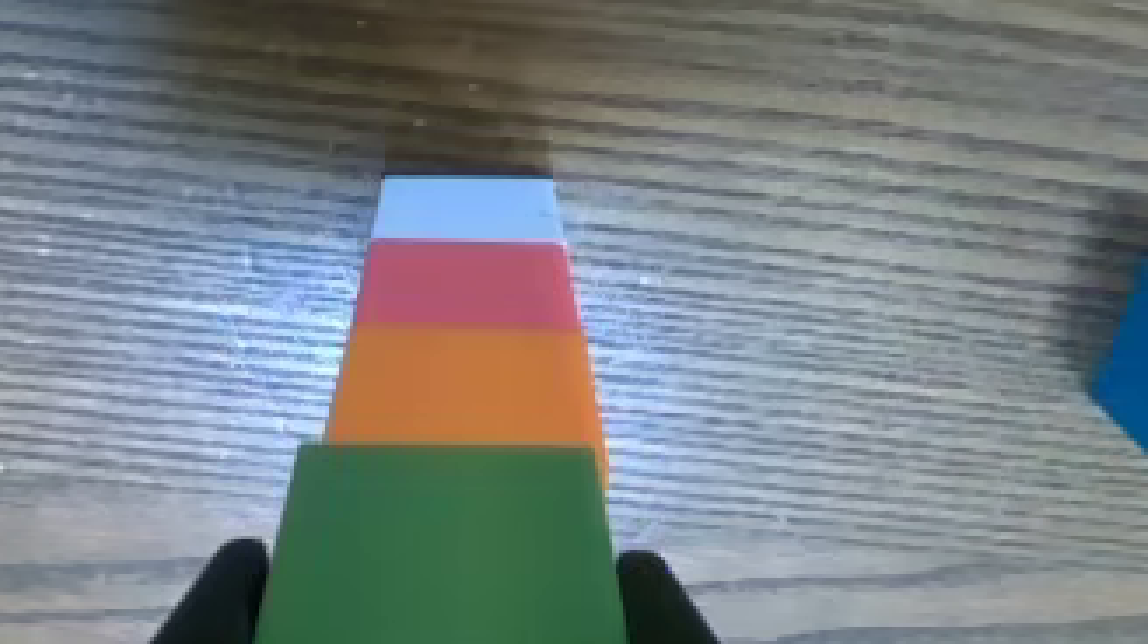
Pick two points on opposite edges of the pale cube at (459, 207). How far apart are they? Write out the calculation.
Actual size ≈ 2.5 cm
Endpoints: (380, 206), (558, 210)
Size in pixels = √((558 − 380)² + (210 − 206)²) = 178 px
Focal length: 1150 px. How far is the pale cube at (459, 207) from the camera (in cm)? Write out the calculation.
Distance from the camera = focal length × actual size / size in pixels = 1150 × 2.5 / 178 = 16.2 cm
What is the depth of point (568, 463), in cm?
9.7
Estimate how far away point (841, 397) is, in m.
0.185
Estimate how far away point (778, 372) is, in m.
0.184
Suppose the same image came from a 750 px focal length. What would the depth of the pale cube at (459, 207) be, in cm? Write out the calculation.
Distance from the camera = focal length × actual size / size in pixels = 750 × 2.5 / 178 = 10.5 cm
